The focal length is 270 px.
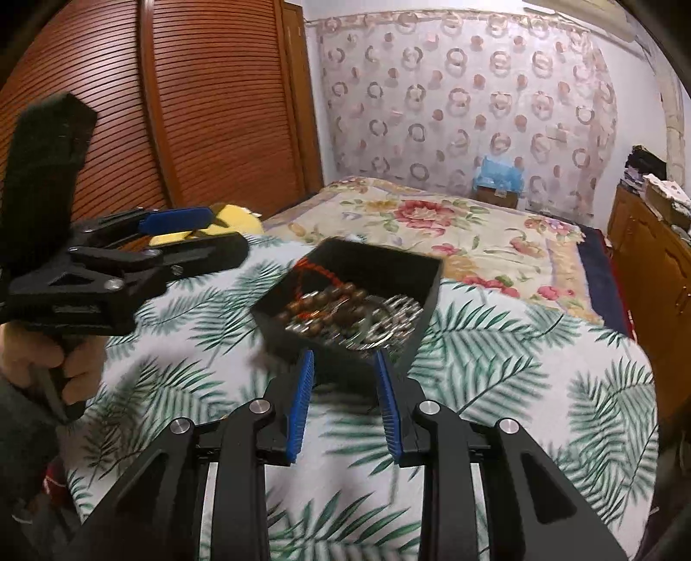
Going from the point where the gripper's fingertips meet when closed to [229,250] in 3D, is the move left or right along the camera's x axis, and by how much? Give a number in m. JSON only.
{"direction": "left", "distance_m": 0.056}

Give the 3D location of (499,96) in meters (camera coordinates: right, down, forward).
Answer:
(1.061, -1.336, 1.212)

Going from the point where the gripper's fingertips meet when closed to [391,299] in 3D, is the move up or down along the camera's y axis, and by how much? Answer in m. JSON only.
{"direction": "up", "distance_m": 0.028}

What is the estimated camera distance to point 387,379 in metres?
0.097

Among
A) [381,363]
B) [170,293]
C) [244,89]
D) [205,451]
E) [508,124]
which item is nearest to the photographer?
[205,451]

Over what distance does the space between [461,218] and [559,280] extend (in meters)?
0.508

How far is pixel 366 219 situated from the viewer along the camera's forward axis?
3.545ft

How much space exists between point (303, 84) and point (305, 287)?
215.1 centimetres

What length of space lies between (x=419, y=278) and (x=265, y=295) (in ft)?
0.469

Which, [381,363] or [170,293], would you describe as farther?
[170,293]

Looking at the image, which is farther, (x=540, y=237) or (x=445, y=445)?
(x=540, y=237)

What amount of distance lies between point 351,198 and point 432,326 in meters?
1.091

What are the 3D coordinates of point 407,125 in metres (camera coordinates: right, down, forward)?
(0.480, -1.249, 1.682)

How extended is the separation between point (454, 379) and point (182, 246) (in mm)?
211

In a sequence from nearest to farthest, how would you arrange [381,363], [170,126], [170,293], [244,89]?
[381,363]
[170,293]
[170,126]
[244,89]

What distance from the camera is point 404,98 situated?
155.6cm

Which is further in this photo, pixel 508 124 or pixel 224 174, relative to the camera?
pixel 508 124

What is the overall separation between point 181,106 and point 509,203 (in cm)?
185.3

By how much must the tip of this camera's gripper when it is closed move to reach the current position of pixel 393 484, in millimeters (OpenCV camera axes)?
(31, 92, 11)

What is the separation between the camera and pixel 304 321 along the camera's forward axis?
23.2cm

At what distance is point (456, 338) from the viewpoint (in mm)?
229

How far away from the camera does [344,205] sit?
1.167m

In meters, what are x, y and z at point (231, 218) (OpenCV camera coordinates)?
(-0.329, -0.214, 0.708)

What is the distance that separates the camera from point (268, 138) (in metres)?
1.045

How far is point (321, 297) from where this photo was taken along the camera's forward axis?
24.7 centimetres

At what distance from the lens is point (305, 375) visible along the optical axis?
0.100 m

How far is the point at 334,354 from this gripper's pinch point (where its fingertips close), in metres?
0.044
